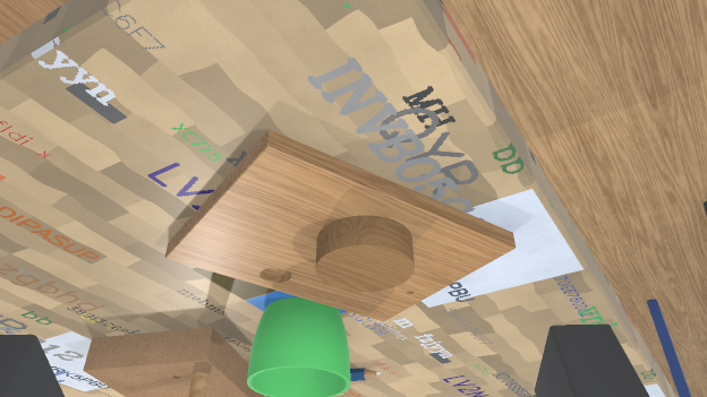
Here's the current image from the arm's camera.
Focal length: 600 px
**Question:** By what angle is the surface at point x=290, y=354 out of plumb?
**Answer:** 1 degree

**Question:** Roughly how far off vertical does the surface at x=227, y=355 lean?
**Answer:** 0 degrees

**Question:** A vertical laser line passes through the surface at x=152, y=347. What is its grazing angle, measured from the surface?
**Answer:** 0 degrees

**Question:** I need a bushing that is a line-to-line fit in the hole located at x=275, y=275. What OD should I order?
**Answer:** 19 mm

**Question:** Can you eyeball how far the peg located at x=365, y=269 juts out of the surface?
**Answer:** 17 mm

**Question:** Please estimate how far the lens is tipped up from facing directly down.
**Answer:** 55 degrees

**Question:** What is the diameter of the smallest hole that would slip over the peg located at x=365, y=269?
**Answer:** 51 mm

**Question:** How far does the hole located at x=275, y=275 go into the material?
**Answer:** 4 mm

